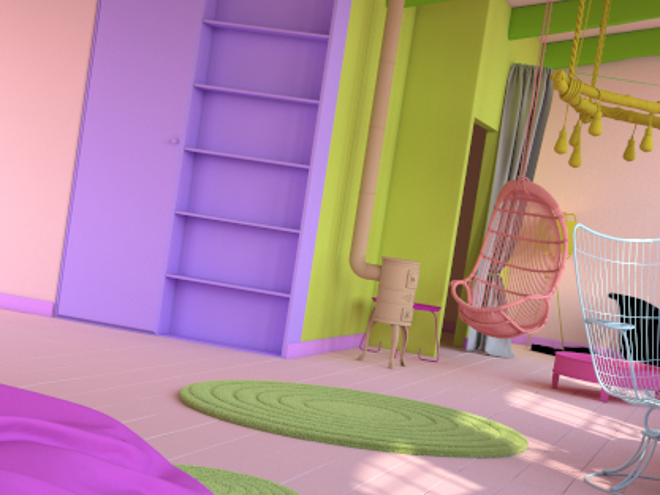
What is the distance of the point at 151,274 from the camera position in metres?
10.5

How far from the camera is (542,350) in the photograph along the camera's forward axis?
14.4 meters

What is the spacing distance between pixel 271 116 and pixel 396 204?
2089 mm

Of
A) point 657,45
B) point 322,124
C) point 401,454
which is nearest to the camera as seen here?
point 401,454

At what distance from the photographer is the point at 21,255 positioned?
10817mm

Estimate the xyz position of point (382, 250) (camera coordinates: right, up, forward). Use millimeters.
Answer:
(459, -29, 12272)

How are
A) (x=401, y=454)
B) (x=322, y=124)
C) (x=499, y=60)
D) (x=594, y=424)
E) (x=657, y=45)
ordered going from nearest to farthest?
(x=401, y=454)
(x=594, y=424)
(x=322, y=124)
(x=499, y=60)
(x=657, y=45)

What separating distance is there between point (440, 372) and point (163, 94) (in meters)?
2.98

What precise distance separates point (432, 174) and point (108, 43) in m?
3.07

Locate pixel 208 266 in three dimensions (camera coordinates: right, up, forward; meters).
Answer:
(-0.91, -0.15, 10.63)

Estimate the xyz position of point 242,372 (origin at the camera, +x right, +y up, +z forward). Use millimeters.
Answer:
(-555, -804, 9049)

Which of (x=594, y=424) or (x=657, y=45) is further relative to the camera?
(x=657, y=45)

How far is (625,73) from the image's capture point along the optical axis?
14898mm

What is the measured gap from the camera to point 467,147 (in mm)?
12091

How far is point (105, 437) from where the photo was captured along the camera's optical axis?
3835 millimetres

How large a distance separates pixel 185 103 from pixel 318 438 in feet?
14.2

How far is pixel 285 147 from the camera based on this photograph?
1048 centimetres

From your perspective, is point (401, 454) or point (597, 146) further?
point (597, 146)

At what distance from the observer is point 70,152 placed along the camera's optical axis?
10.7 metres

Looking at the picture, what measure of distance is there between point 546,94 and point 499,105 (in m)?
0.49

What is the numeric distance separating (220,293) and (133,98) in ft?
5.14

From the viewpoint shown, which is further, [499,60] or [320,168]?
[499,60]

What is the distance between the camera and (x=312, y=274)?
415 inches
